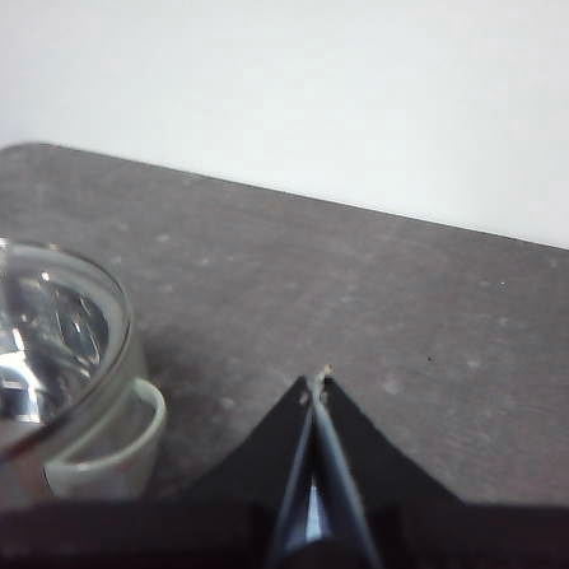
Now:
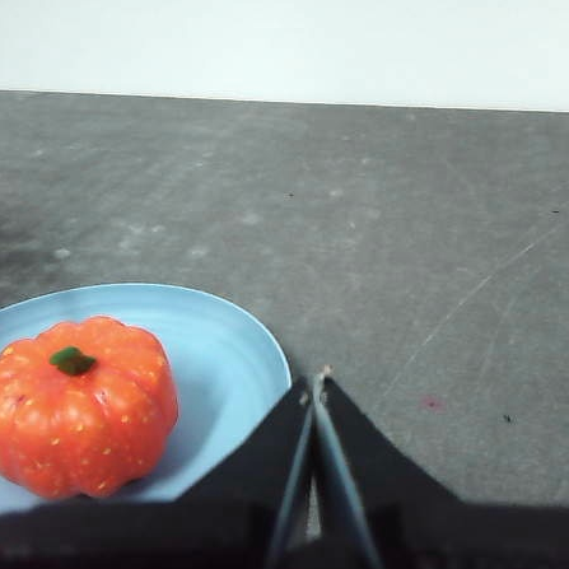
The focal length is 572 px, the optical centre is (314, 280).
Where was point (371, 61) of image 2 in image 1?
[518, 199]
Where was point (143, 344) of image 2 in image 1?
out of view
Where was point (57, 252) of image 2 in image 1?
[223, 401]
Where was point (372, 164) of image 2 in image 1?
[510, 328]
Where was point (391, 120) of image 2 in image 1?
[531, 264]
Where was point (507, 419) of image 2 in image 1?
out of view
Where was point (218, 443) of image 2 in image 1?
out of view
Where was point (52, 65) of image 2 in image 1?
[218, 154]
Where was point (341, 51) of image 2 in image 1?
[490, 186]
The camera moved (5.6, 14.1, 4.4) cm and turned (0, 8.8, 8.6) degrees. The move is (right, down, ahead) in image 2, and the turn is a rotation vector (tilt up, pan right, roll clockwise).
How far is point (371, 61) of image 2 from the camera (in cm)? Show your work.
Match in image 1: (518, 199)
Lens distortion: small
Corrected for the turn = (518, 199) rotated by (0, -8.8, -8.6) degrees = (410, 180)
Parallax in y = 180 - 61 = 119 px
Pixels from centre = 180 - 280 = -100 px
Depth = (focal length * move down - pixels from centre * move ahead) / parallax = (572 * 14.1 - (-100) * 4.4) / 119 = (8065.2 - (-440)) / 119 = 8505.2 / 119 = 71.5 cm
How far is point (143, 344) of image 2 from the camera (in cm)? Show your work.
Match in image 1: out of view, so can't triangulate
Depth by eye ~ 25.3 cm
